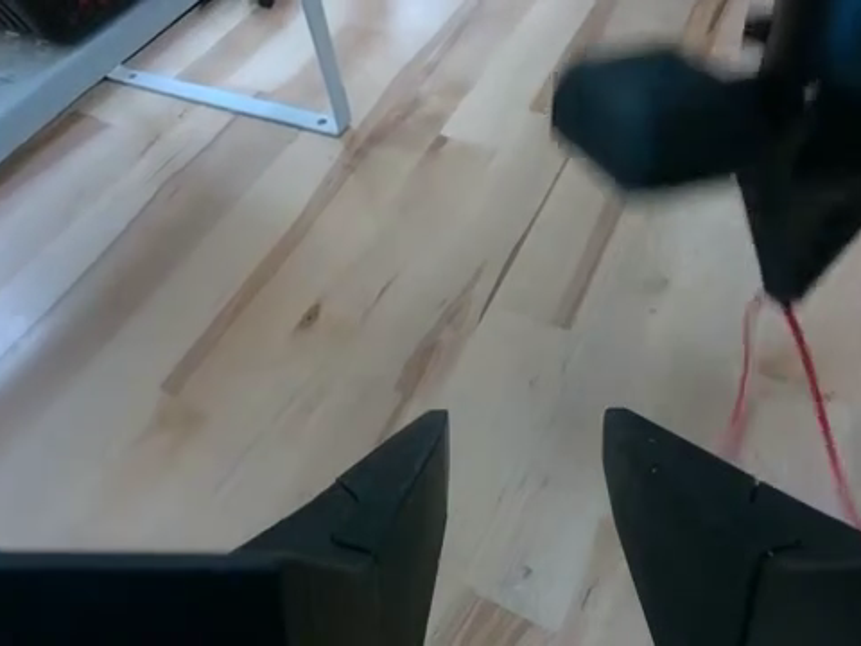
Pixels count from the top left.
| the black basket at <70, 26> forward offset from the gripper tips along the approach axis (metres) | 0.133 |
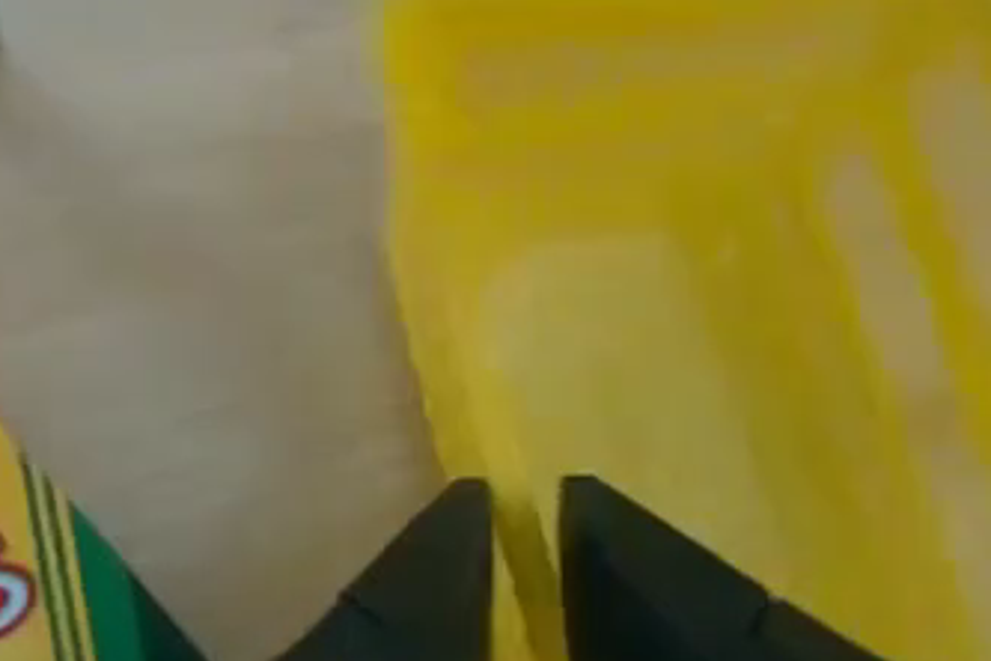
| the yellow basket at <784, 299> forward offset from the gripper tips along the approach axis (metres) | 0.091 |
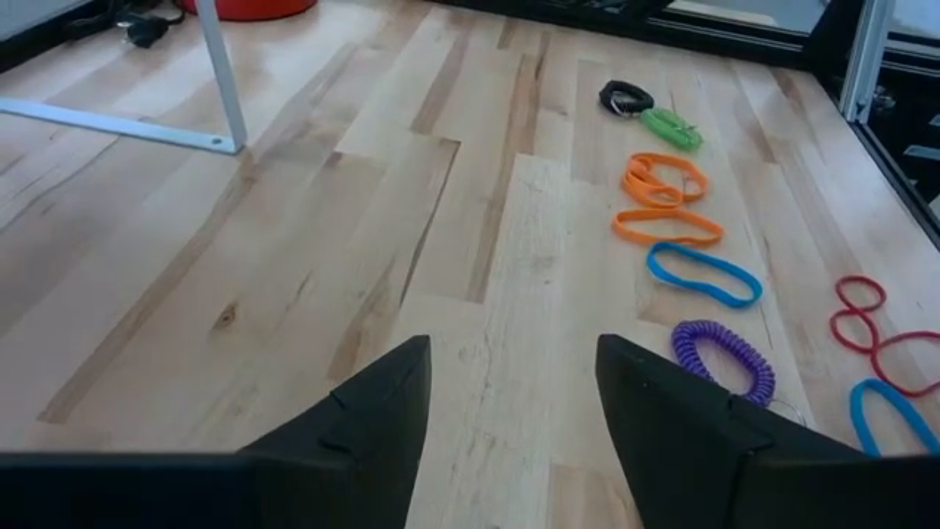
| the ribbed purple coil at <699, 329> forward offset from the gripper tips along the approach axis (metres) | 0.140 |
